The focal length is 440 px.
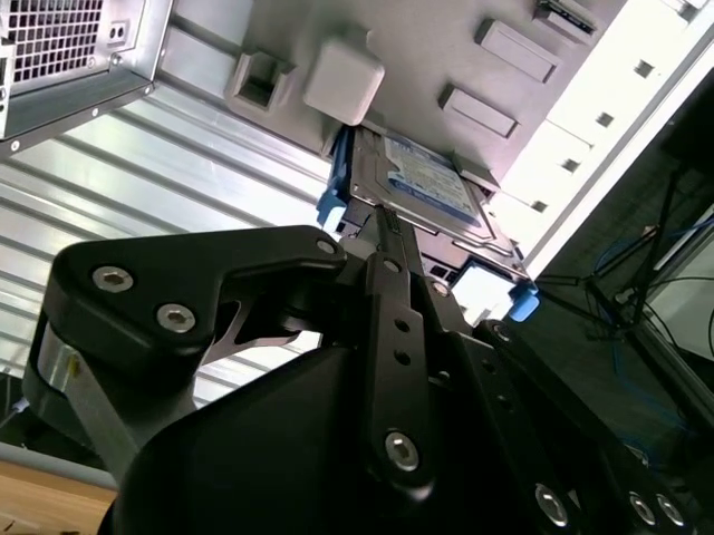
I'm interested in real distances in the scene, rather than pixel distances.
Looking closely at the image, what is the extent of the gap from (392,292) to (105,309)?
63mm

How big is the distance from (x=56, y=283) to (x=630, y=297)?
5.147ft

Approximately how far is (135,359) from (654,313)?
1.51 meters

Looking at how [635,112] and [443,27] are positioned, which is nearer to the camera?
[443,27]

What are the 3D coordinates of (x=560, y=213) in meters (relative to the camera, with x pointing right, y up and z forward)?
(0.173, 0.043, 0.371)

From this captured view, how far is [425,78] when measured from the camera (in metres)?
0.31

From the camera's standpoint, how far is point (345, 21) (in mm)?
294

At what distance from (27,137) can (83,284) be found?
17.4cm

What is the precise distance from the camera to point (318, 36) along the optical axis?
29.9 cm

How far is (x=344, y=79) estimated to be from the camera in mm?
183

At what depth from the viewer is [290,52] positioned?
0.999ft

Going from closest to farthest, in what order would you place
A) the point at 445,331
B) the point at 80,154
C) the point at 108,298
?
the point at 108,298
the point at 445,331
the point at 80,154

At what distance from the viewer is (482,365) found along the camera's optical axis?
3.69 inches

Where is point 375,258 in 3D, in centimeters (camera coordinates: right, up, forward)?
(0.6, 0.2, 12.5)

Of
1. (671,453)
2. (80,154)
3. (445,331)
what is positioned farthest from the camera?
(671,453)

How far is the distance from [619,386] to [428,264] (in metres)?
1.73

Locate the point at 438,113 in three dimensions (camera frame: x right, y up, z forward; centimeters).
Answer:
(6.1, 11.0, 32.0)

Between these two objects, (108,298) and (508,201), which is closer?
(108,298)

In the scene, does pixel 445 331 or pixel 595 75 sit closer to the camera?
pixel 445 331

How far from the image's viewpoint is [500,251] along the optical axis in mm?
228

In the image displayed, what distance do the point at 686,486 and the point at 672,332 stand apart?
97.4cm

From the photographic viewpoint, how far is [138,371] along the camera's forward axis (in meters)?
0.07

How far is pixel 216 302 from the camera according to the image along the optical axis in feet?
0.27
